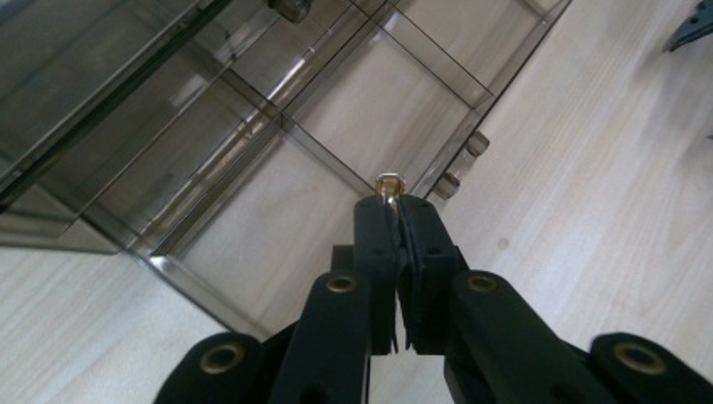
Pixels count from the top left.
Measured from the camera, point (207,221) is 154 millimetres away.
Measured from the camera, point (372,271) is 77 millimetres away.
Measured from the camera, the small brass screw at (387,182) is 129 millimetres away.
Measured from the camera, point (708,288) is 192 millimetres away.
